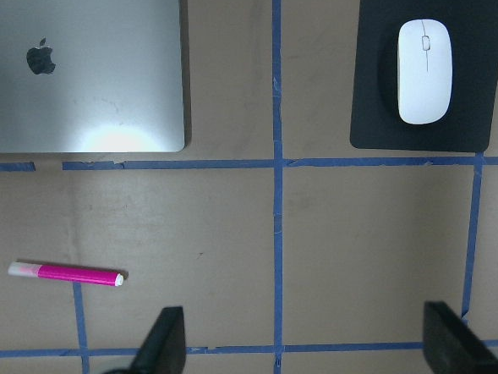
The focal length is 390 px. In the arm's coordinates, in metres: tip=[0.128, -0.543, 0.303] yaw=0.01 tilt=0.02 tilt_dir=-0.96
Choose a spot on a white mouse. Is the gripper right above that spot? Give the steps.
White mouse: pixel (425, 60)
Going straight down, the gripper lands at: (280, 191)
Offset right in the image ≈ 0.155 m
Offset up in the image ≈ 0.144 m
Image right, in the arm's axes = (cos(yaw), sin(yaw)) = (cos(0.01), sin(0.01)) = (1.000, 0.010)
Image up, in the arm's axes = (-sin(yaw), cos(yaw)) = (-0.010, 1.000)
Move = offset right × image right + offset up × image up = 0.155 × (1.000, 0.010) + 0.144 × (-0.010, 1.000) = (0.154, 0.146) m
Goal = tip + move = (0.128, -0.543) + (0.154, 0.146) = (0.282, -0.397) m
Length of the move = √(0.154² + 0.146²) = 0.212 m
Lined up (within 0.02 m)? 0.212 ≥ 0.02, so no
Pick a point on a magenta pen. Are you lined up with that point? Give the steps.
Magenta pen: pixel (87, 276)
Going straight down, the gripper lands at: (280, 191)
Offset right in the image ≈ -0.232 m
Offset up in the image ≈ -0.100 m
Image right, in the arm's axes = (cos(yaw), sin(yaw)) = (cos(0.01), sin(0.01)) = (1.000, 0.010)
Image up, in the arm's axes = (-sin(yaw), cos(yaw)) = (-0.010, 1.000)
Move = offset right × image right + offset up × image up = -0.232 × (1.000, 0.010) + (-0.100) × (-0.010, 1.000) = (-0.231, -0.102) m
Goal = tip + move = (0.128, -0.543) + (-0.231, -0.102) = (-0.103, -0.645) m
Length of the move = √((-0.231)² + (-0.102)²) = 0.253 m
Lined up (within 0.02 m)? 0.253 ≥ 0.02, so no
